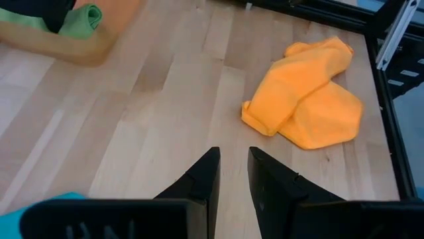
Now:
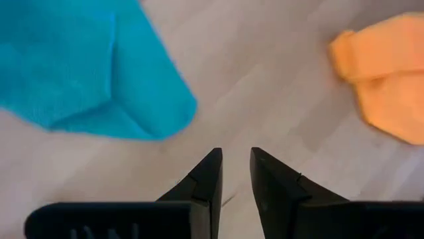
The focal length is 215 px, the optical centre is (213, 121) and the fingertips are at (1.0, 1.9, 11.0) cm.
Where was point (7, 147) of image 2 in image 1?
out of view
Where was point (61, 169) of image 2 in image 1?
out of view
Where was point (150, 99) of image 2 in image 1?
out of view
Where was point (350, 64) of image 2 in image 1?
[262, 124]
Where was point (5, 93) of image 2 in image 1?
out of view
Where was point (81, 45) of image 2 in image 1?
out of view
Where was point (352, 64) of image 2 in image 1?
[263, 124]
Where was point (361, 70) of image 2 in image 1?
[274, 120]
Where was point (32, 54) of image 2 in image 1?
out of view
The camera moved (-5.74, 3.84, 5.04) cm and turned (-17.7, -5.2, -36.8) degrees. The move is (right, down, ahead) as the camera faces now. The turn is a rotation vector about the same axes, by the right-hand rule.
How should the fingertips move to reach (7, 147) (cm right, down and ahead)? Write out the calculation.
Same point in image 1: out of view, so can't triangulate
Depth ≈ 20.9 cm
Right of the camera ≈ -20.3 cm
Down from the camera ≈ 2.6 cm
Offset = (right, down, depth) - fingertips = (-20.3, 2.6, 20.9) - (1.0, 1.9, 11.0) = (-21.3, 0.7, 9.9) cm
If I closed now, would that point be between the fingertips? no
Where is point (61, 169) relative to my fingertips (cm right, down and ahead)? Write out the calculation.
Same point in image 1: out of view, so can't triangulate
Depth ≈ 22.0 cm
Right of the camera ≈ -15.7 cm
Down from the camera ≈ 5.0 cm
Offset = (right, down, depth) - fingertips = (-15.7, 5.0, 22.0) - (1.0, 1.9, 11.0) = (-16.7, 3.1, 11.0) cm
If I closed now, would that point be between the fingertips? no
